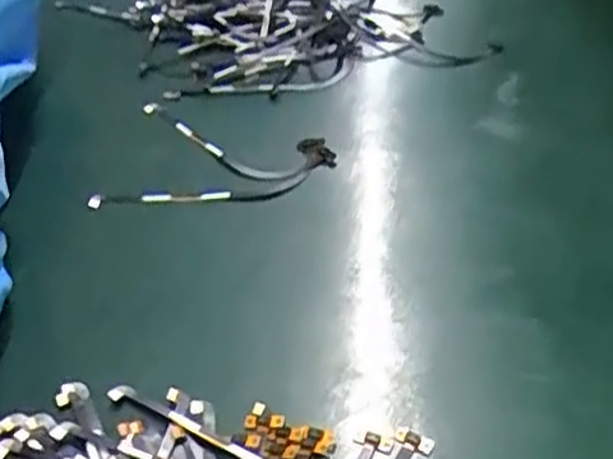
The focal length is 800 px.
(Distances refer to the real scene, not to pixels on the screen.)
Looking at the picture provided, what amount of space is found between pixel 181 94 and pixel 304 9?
0.074m

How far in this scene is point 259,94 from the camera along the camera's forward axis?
328 mm

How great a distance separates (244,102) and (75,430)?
157 mm

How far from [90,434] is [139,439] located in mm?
14

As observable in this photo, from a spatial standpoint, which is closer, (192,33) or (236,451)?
(236,451)

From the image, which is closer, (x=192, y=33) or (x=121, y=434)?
(x=121, y=434)

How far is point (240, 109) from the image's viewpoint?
0.324 m

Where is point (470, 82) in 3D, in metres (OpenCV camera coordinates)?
(0.069, -0.062, 0.331)

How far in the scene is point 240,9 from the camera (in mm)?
375

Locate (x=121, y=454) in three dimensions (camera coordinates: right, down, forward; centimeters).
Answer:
(-4.8, 5.9, 21.0)

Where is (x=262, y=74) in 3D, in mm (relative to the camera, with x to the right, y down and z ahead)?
(-19, -66, 342)

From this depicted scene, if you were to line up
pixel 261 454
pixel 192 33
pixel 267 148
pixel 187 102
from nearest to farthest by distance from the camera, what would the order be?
pixel 261 454 → pixel 267 148 → pixel 187 102 → pixel 192 33

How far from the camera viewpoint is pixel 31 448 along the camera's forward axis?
21.5 centimetres

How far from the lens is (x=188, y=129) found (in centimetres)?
31.6

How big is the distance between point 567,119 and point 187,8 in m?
0.188

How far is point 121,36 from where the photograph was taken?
1.235ft

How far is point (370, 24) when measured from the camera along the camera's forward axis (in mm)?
360

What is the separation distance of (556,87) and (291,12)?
5.12 inches

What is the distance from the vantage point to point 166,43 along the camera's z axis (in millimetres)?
360

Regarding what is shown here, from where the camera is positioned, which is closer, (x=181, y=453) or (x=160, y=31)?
(x=181, y=453)

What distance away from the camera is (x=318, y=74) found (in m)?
0.339

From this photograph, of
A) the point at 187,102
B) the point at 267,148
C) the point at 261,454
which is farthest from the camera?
the point at 187,102

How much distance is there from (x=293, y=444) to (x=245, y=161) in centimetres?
12.1
